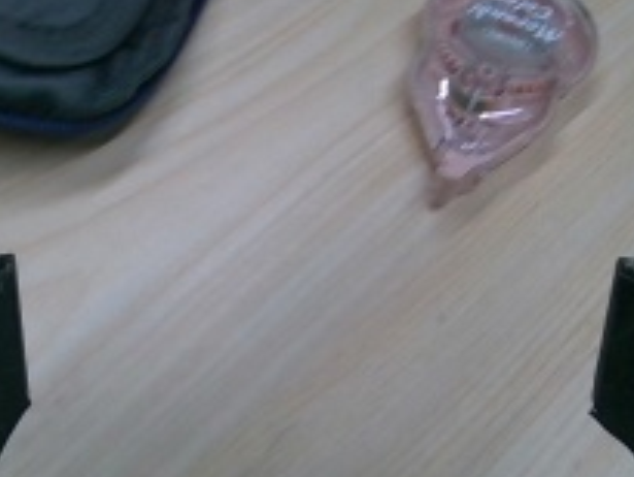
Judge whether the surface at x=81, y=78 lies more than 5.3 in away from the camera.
yes

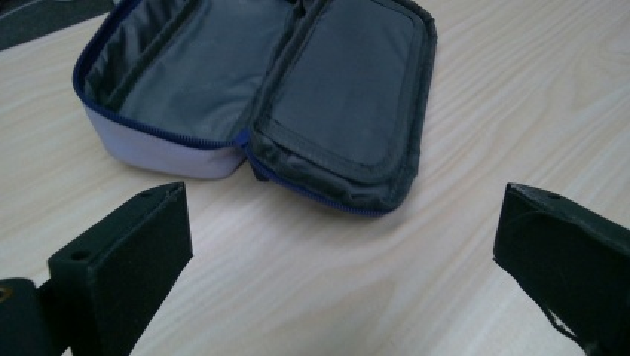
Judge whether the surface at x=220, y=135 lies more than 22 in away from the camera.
no

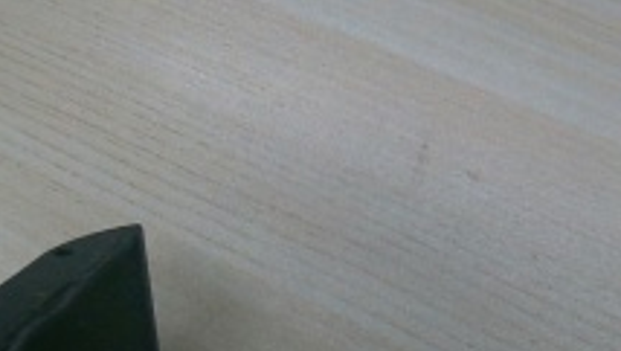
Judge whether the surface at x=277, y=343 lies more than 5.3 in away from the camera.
no

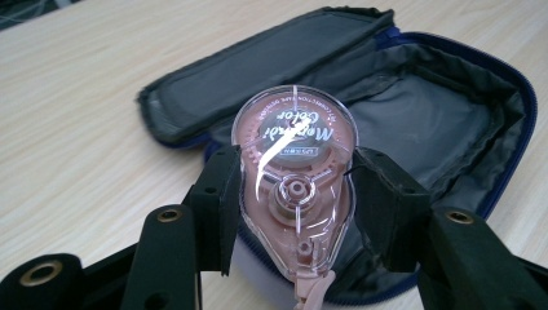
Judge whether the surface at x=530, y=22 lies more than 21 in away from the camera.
no

